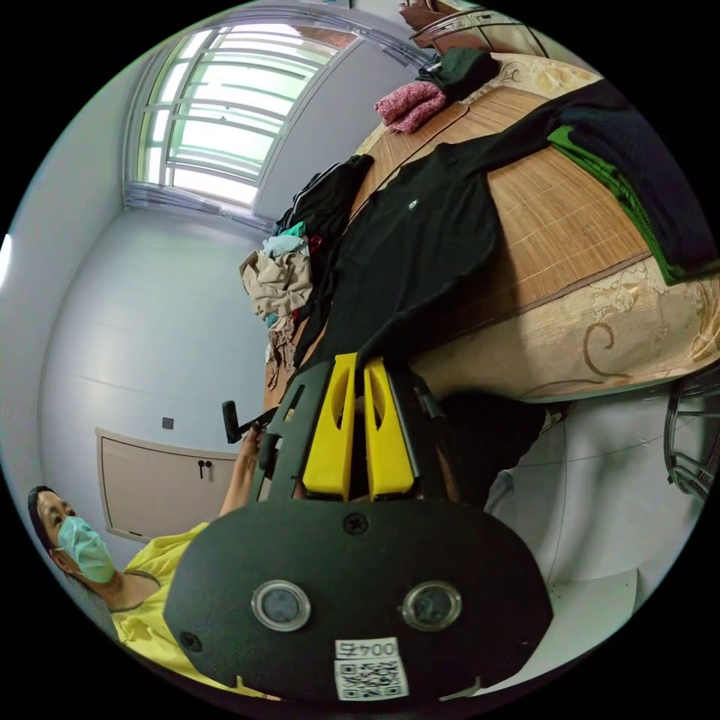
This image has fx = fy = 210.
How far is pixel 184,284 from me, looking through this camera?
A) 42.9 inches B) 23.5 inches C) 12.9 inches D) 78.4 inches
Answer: D) 78.4 inches
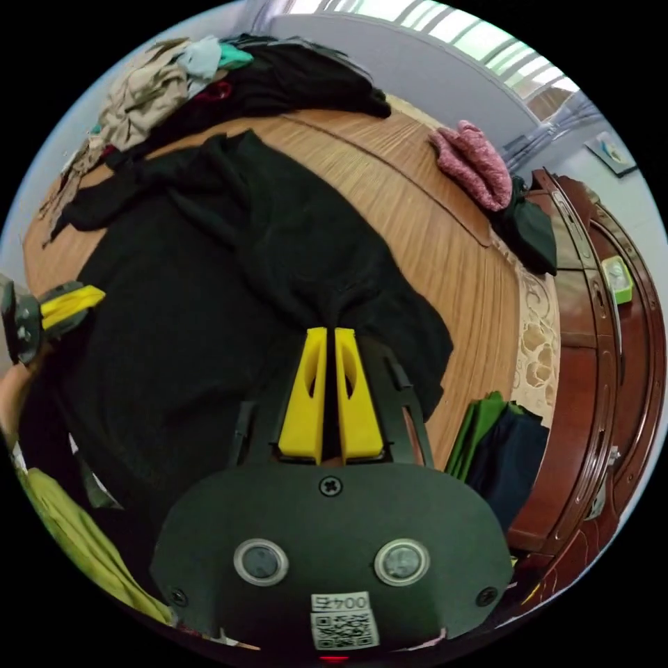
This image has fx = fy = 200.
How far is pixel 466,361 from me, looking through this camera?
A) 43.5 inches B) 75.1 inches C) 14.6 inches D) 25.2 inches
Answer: C) 14.6 inches
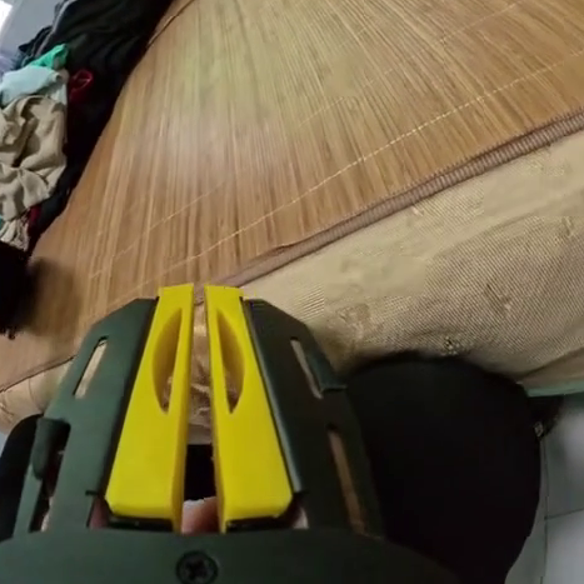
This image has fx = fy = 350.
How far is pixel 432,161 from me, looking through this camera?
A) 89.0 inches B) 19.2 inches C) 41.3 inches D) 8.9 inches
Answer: D) 8.9 inches
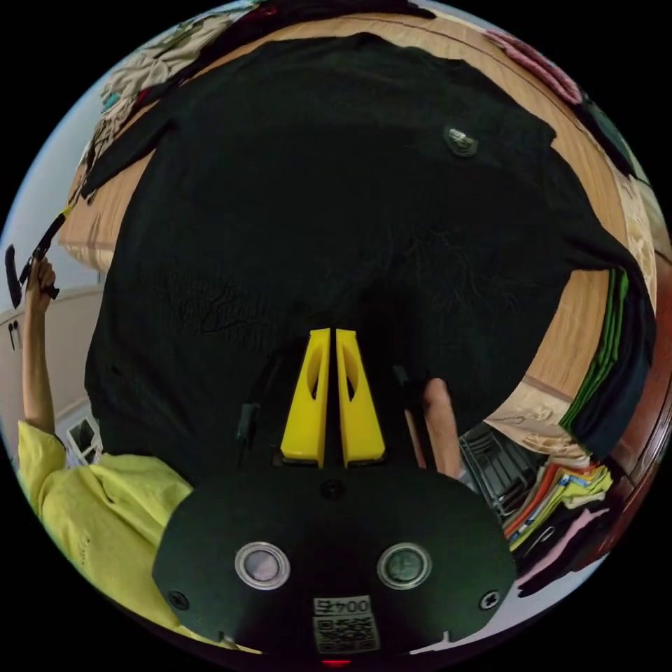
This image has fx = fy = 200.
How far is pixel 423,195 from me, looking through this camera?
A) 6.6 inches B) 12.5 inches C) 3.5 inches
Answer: A) 6.6 inches
